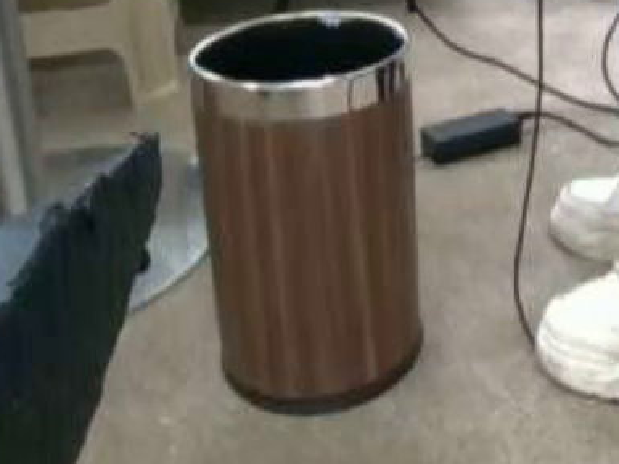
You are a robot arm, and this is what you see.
Question: Find the real distance, not the image one, between point (81, 148) and point (407, 204). (in m) Use a full sentence.
Answer: The straight-line distance between point (81, 148) and point (407, 204) is 0.864 m.

Question: Depth reading at point (81, 148) in m? Use a full sentence.
Answer: From where the picture was taken, point (81, 148) is about 1.454 m away.

Question: What's the depth of point (319, 246) in this frame in m? Use a full sentence.
Answer: By my estimate, point (319, 246) is 0.704 m from the camera.

Question: Compute the depth of point (457, 370) in camera coordinates. (in m) Use a full sentence.
Answer: From the lens, point (457, 370) is about 0.800 m away.

Question: Estimate how far point (442, 416) lies from point (182, 166) in the physical scene. (in m) Use a full sentence.
Answer: The segment joining point (182, 166) and point (442, 416) has a length of 0.649 m.

Question: farther from camera: point (182, 166) or point (285, 382)? Use a full sentence.
Answer: Out of point (182, 166) and point (285, 382), the one further from the camera is point (182, 166).

